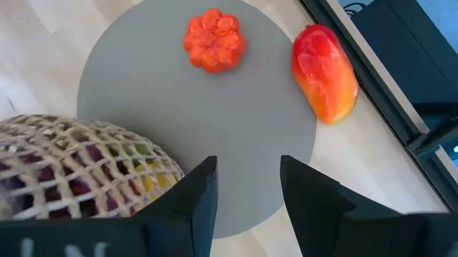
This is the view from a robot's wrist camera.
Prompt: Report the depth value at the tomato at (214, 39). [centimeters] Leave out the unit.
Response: 28

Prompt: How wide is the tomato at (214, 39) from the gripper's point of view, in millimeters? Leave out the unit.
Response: 70

